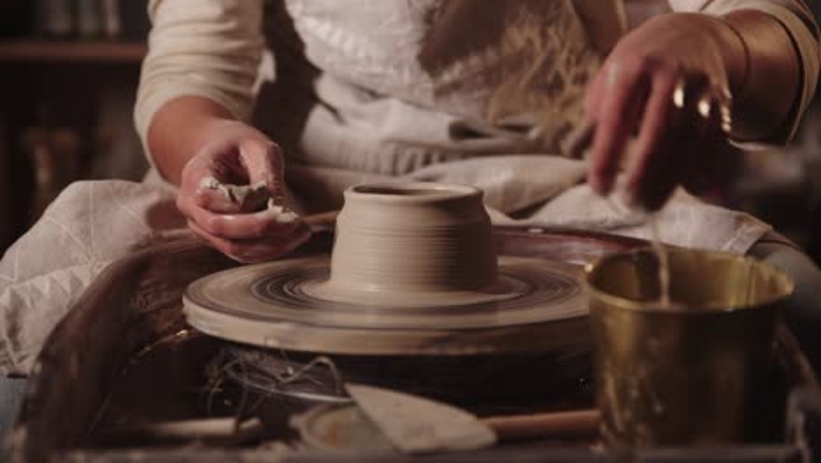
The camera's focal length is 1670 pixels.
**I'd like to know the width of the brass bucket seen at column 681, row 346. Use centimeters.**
14.1 cm.

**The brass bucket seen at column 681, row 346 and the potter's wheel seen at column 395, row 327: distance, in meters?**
0.247 m.

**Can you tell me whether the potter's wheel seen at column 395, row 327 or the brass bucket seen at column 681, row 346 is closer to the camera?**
The brass bucket.

